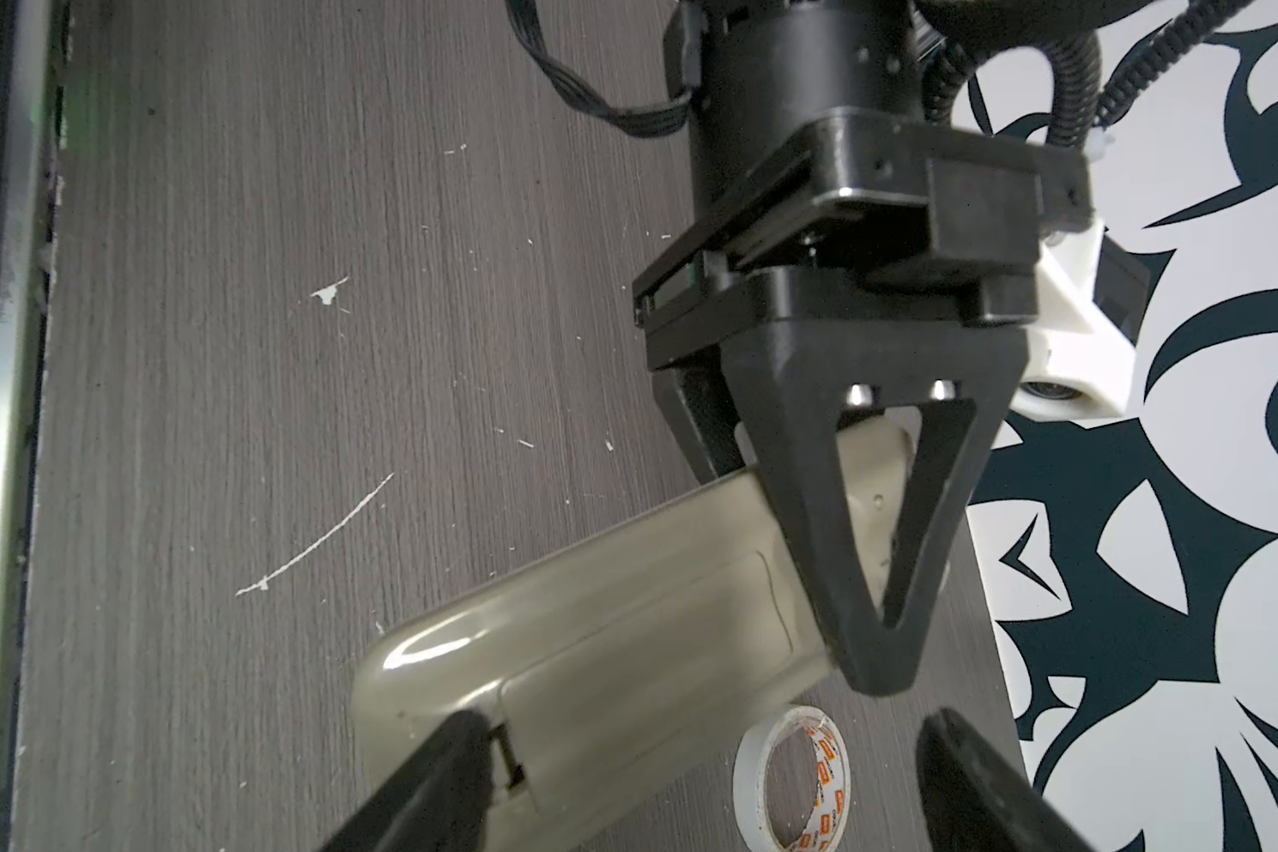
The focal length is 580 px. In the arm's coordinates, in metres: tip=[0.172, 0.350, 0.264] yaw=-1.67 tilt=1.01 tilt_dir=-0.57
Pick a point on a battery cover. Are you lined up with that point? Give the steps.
Battery cover: at (651, 691)
Going straight down, the gripper lands at: (643, 729)
Error right in the picture ≈ 0.001 m
Error up in the picture ≈ 0.006 m
Picture right, in the arm's axes = (cos(yaw), sin(yaw)) = (cos(-1.67), sin(-1.67)) = (-0.099, -0.995)
Picture up, in the arm's axes = (-sin(yaw), cos(yaw)) = (0.995, -0.099)
Move = error right × picture right + error up × picture up = 0.001 × (-0.099, -0.995) + 0.006 × (0.995, -0.099) = (0.006, -0.002) m
New position = tip + move = (0.172, 0.350) + (0.006, -0.002) = (0.178, 0.348) m
Distance to move = √(0.006² + (-0.002)²) = 0.006 m
Lined up (within 0.02 m)? 0.006 < 0.02, so yes
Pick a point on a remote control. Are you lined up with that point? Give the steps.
Remote control: at (600, 592)
Going straight down, the gripper lands at: (643, 729)
Error right in the picture ≈ -0.011 m
Error up in the picture ≈ 0.023 m
Picture right, in the arm's axes = (cos(yaw), sin(yaw)) = (cos(-1.67), sin(-1.67)) = (-0.099, -0.995)
Picture up, in the arm's axes = (-sin(yaw), cos(yaw)) = (0.995, -0.099)
Move = error right × picture right + error up × picture up = -0.011 × (-0.099, -0.995) + 0.023 × (0.995, -0.099) = (0.024, 0.009) m
New position = tip + move = (0.172, 0.350) + (0.024, 0.009) = (0.196, 0.359) m
Distance to move = √(0.024² + 0.009²) = 0.026 m
Lined up (within 0.02 m)? 0.026 ≥ 0.02, so no
